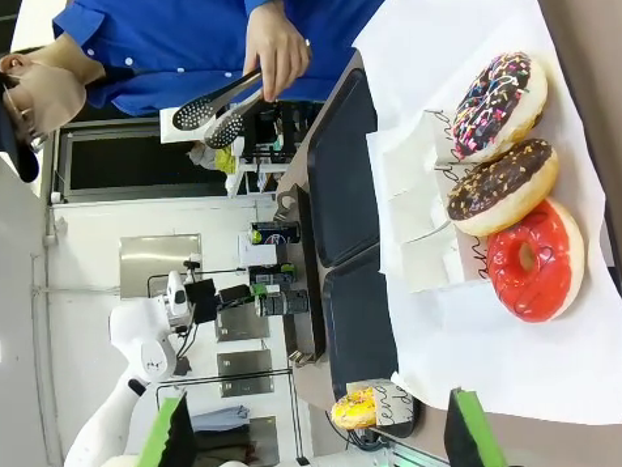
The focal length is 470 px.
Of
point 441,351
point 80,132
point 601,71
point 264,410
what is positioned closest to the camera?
point 601,71

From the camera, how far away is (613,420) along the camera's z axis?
0.23 metres

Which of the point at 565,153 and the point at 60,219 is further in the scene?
the point at 60,219

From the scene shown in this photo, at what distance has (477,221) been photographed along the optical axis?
310 mm

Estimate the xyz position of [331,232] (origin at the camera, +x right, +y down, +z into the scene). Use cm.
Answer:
(3.7, -0.3, 85.2)

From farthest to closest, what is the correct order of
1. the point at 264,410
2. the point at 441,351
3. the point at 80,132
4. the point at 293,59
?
the point at 80,132
the point at 264,410
the point at 293,59
the point at 441,351

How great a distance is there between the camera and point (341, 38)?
78.4 centimetres

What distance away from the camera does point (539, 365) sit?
1.082ft

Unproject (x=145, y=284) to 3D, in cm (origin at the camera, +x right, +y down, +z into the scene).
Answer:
(-126.6, 38.0, 346.2)

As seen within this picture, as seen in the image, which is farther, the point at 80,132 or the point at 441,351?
the point at 80,132

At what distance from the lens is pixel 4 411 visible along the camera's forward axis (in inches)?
95.51

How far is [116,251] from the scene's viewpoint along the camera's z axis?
11.379 ft

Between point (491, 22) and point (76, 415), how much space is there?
3.73 meters

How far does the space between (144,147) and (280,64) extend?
3.87m

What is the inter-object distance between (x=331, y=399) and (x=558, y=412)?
0.64 m

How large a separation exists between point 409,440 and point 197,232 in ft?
10.69

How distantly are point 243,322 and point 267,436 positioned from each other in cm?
84.4

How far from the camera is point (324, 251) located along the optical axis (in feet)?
2.92

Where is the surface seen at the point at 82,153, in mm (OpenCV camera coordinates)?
(-2101, -764, 4002)

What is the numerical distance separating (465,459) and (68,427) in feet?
12.51

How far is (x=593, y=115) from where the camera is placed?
294 mm

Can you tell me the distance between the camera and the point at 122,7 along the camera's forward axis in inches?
26.58

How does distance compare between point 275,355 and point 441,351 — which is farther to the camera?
point 275,355
